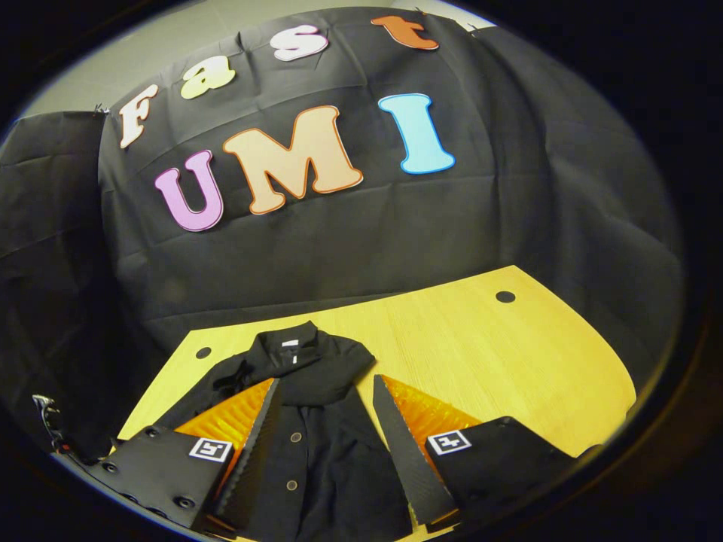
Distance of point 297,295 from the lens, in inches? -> 30.3
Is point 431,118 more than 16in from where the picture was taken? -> yes
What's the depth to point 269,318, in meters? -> 0.797
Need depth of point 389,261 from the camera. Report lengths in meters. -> 0.733
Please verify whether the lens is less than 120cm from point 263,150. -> yes
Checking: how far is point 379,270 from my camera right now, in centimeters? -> 74.2
